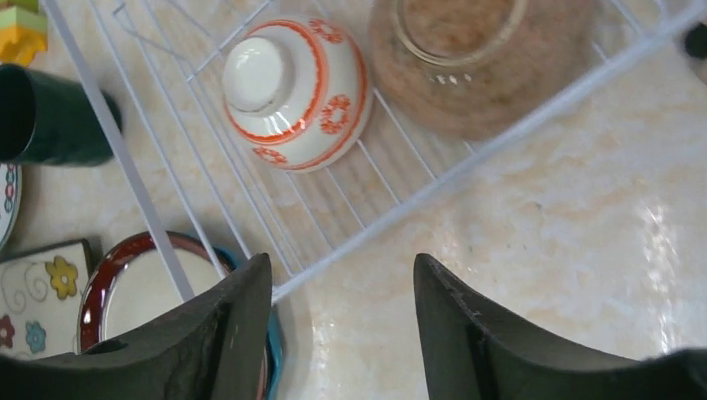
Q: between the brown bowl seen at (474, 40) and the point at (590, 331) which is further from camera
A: The point at (590, 331).
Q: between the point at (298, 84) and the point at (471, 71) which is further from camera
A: The point at (298, 84).
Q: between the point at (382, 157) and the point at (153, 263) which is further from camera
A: The point at (153, 263).
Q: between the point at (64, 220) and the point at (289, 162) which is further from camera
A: The point at (64, 220).
